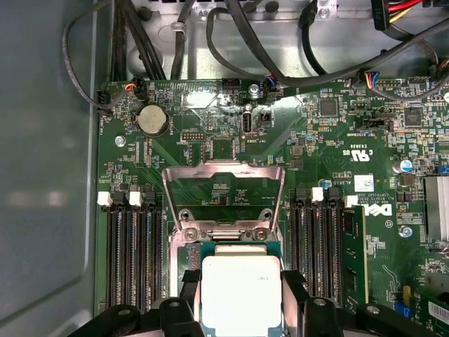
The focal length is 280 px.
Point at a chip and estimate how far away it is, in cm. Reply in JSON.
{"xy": [412, 114], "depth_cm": 19.0}
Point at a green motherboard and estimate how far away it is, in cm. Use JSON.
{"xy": [353, 233], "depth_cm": 16.6}
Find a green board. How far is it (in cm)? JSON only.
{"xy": [351, 152], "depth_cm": 19.0}
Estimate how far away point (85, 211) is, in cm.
18.4
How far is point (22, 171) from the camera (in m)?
0.129
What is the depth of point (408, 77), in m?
0.195
